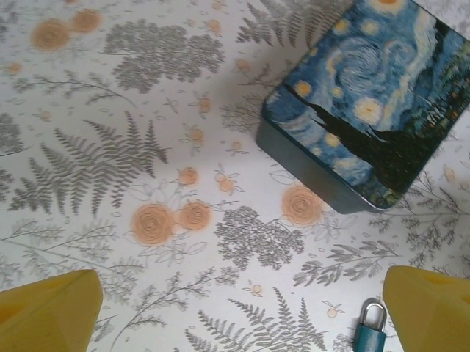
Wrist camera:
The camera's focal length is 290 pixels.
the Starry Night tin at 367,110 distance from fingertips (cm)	18.8
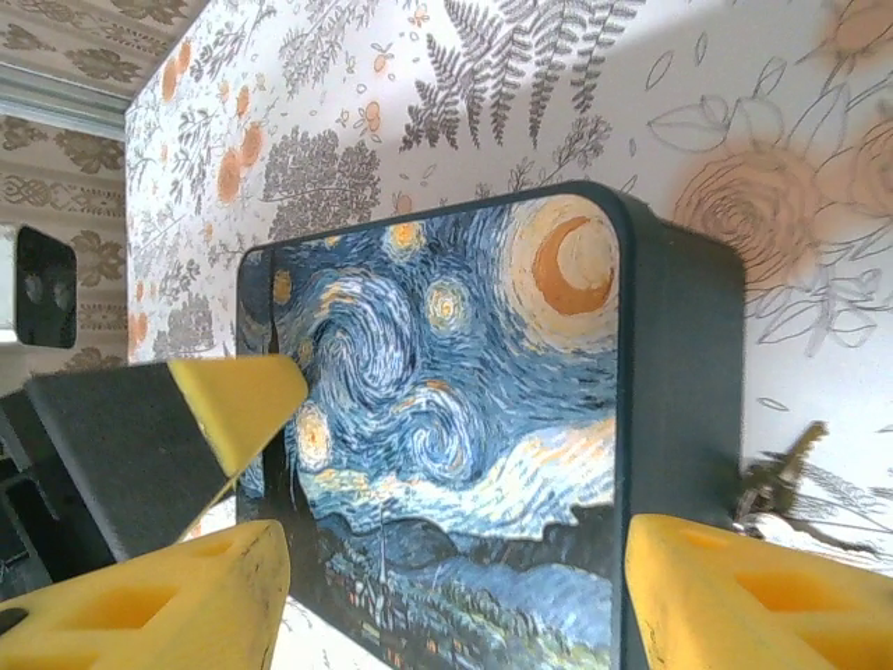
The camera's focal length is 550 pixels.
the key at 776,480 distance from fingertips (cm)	10.7
